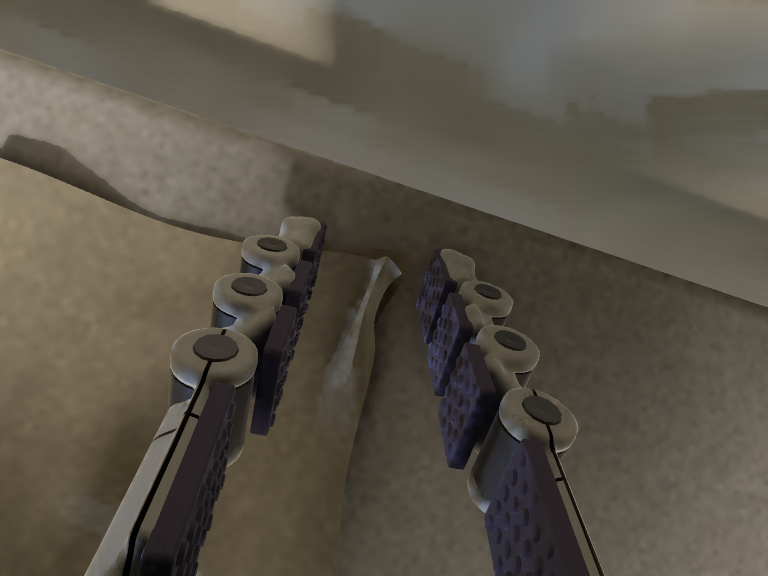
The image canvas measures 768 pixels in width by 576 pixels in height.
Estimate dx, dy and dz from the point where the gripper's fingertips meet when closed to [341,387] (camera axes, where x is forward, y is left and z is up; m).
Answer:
(0.029, 0.012, -0.033)

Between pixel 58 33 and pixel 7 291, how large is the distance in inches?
9.60

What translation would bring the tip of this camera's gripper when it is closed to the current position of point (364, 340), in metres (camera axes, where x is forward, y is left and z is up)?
(0.027, 0.004, -0.017)

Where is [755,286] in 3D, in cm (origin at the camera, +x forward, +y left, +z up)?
(39.8, -28.9, 0.1)

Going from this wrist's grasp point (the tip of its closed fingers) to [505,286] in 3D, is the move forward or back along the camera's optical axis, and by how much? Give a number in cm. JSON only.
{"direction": "forward", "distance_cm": 4.2}

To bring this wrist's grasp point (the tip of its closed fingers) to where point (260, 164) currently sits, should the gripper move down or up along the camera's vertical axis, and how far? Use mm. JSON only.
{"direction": "up", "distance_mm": 46}

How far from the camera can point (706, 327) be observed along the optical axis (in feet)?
0.651

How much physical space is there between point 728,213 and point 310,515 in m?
0.266

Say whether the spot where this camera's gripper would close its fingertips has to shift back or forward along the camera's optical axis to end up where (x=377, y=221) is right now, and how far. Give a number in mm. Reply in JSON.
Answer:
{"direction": "forward", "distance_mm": 38}

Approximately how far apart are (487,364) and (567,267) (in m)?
0.098

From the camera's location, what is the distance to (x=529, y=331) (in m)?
0.192

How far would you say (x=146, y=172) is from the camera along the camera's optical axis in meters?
0.181

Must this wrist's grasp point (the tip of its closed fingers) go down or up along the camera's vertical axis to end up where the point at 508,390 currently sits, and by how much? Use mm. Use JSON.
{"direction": "down", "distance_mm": 20}

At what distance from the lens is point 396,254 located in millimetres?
187

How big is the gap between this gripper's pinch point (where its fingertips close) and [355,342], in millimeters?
33

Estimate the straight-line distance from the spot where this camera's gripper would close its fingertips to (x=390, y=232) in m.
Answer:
0.045

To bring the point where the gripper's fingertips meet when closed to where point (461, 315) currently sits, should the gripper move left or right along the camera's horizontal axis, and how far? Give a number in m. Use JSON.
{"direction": "right", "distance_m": 0.023}

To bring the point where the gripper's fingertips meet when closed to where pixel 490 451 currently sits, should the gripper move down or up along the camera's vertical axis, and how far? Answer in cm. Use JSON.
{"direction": "down", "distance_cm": 3.1}

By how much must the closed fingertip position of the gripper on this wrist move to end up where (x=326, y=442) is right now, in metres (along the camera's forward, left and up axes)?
(0.031, 0.017, -0.053)

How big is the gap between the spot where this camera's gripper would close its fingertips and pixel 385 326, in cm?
3.9
